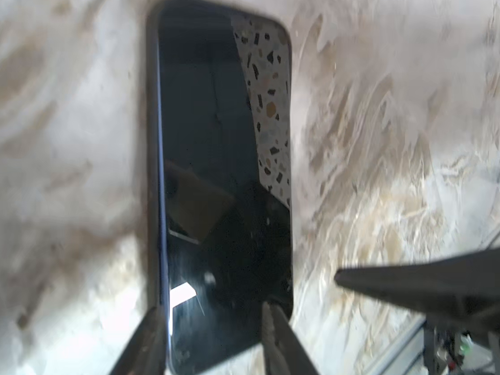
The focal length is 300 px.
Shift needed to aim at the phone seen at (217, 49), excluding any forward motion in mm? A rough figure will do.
Right by 3mm / up by 65mm
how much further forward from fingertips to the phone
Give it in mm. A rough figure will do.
82mm
